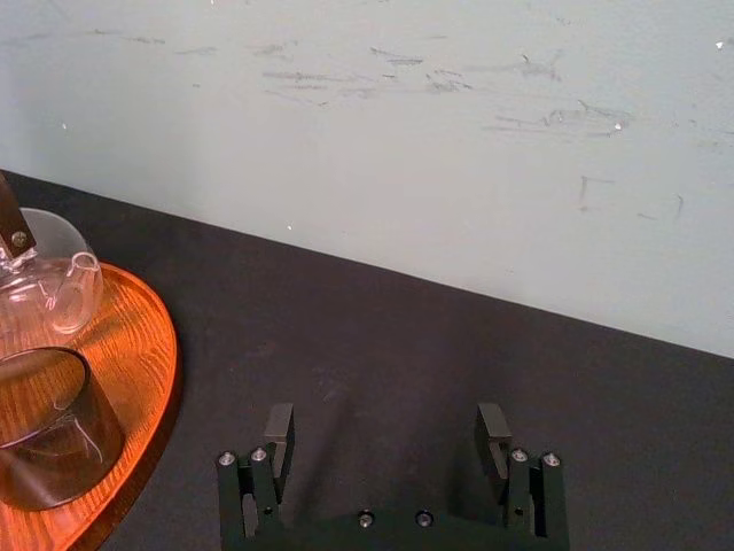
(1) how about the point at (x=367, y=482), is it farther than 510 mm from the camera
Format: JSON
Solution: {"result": false}
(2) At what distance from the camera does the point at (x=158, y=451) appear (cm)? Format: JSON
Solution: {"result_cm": 27.3}
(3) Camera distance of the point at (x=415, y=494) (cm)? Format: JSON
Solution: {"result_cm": 25.9}
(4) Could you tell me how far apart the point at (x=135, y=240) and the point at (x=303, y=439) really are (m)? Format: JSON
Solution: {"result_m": 0.313}
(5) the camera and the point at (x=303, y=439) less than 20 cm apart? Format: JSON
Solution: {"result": false}
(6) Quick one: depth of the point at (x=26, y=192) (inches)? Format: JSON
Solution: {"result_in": 22.3}
